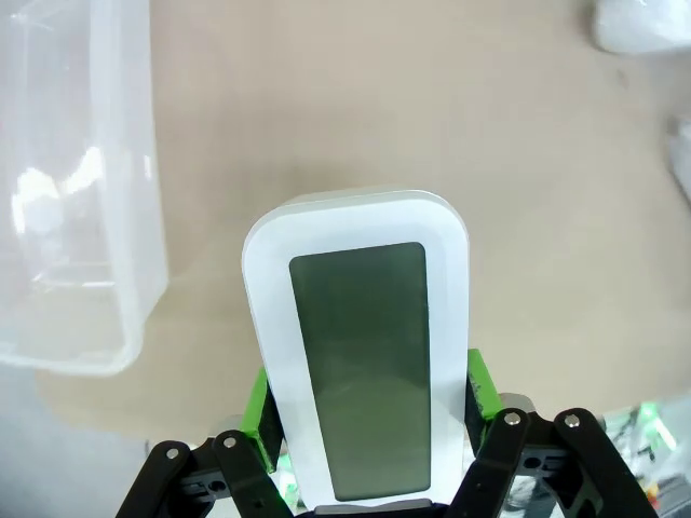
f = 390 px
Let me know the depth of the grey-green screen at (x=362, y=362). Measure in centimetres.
11.7 cm

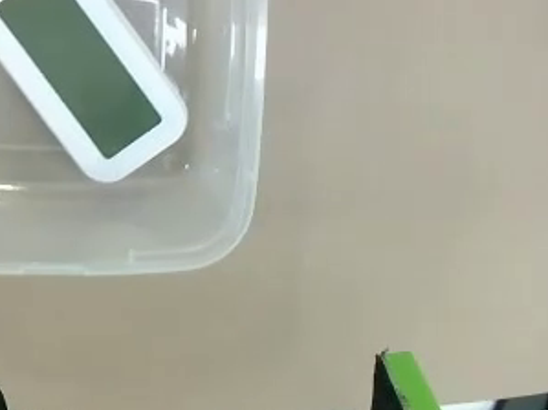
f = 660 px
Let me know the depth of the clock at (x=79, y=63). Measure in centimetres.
35.0 cm

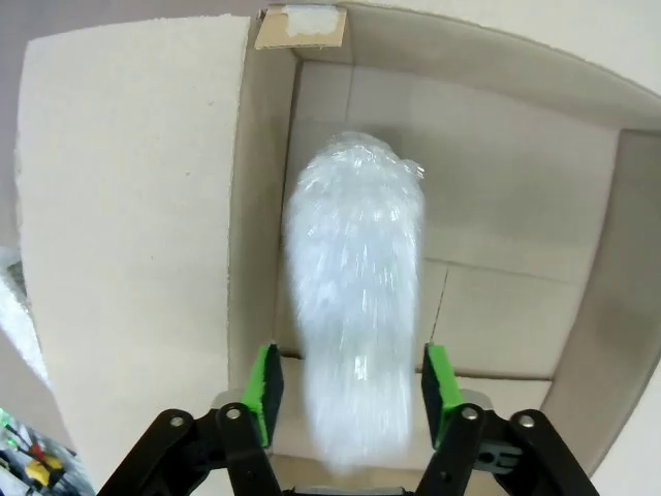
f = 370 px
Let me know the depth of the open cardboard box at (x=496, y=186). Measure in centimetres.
24.1 cm

